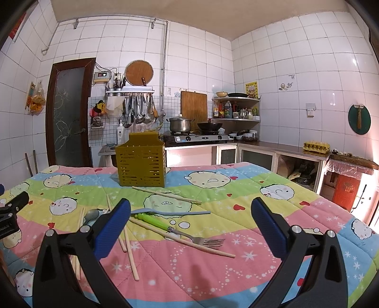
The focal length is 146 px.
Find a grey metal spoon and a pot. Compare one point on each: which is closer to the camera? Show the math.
Grey metal spoon: pixel (91, 215), depth ≈ 24.0 cm
Pot: pixel (180, 126), depth ≈ 153.6 cm
Comparison: 24.0 < 153.6
Closer: grey metal spoon
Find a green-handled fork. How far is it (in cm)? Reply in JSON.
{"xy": [158, 223], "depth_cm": 25.0}
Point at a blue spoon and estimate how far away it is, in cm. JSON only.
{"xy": [170, 213], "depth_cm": 28.9}
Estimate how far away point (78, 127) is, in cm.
132.9
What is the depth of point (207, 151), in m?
1.602
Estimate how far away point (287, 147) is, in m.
1.433
